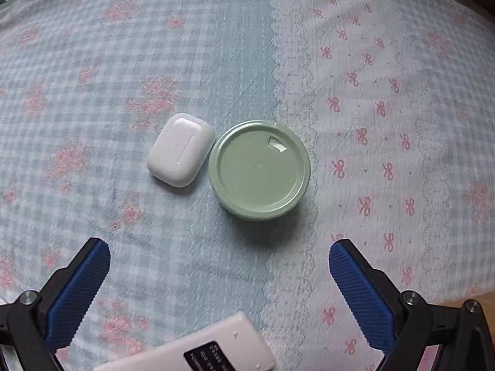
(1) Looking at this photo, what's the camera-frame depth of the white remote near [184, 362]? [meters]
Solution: Estimated at 0.158 m.
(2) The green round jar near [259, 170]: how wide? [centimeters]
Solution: 6.8 cm
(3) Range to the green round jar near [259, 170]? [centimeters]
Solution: The camera is 17.1 cm from the green round jar near [259, 170].
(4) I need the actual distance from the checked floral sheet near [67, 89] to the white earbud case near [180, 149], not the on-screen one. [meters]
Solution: approx 0.168 m
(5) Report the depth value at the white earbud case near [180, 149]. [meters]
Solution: Estimated at 0.202 m.
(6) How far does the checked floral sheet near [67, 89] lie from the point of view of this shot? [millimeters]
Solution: Approximately 253 mm.
